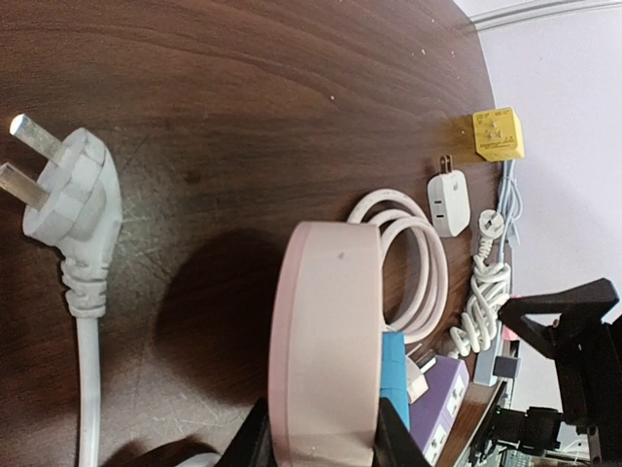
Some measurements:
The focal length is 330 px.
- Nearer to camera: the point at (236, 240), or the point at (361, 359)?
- The point at (361, 359) is closer to the camera.
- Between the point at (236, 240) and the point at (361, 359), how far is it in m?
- Just about 0.084 m.
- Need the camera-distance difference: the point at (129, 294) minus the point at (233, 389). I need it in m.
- Just about -0.031 m.
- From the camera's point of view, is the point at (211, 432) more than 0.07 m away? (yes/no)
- yes
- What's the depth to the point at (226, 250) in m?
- It's 0.135 m away.
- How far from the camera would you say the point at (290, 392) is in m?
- Roughly 0.073 m from the viewpoint.
